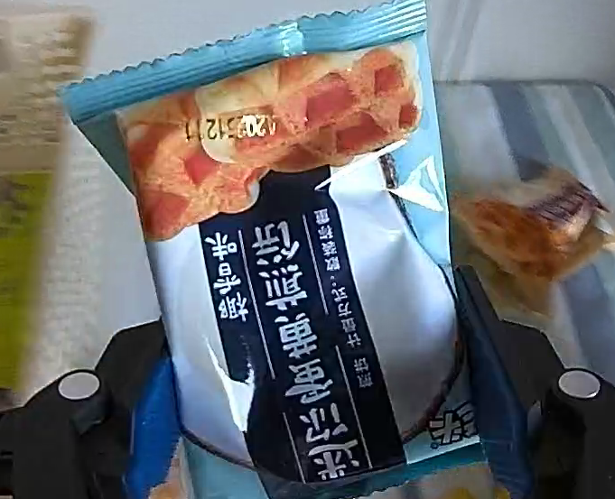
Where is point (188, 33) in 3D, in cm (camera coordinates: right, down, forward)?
(-7.7, -13.5, 33.0)

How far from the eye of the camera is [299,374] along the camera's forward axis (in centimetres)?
9.1

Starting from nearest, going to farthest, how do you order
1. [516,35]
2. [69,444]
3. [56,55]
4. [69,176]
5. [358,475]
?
[69,444]
[358,475]
[69,176]
[56,55]
[516,35]

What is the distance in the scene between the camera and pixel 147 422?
0.264 feet

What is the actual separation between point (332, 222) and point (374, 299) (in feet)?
0.049

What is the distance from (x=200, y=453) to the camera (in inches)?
3.62

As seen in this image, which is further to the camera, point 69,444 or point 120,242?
point 120,242

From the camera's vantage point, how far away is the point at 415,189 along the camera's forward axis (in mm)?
98

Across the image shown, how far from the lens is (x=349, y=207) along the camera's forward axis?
0.313ft

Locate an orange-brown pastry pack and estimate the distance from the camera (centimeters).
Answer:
(530, 235), 28.7 centimeters

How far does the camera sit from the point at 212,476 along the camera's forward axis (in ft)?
0.302

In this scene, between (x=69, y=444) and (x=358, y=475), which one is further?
(x=358, y=475)

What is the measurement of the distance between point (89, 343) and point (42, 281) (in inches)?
3.33

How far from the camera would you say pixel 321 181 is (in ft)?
0.314

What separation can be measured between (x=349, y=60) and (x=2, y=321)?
184 millimetres

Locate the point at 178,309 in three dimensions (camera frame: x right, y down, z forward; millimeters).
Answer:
(-22, 11, 92)

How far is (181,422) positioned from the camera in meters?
0.092

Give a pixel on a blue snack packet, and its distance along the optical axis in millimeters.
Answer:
(295, 235), 94 millimeters

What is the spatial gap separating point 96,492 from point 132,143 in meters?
0.059
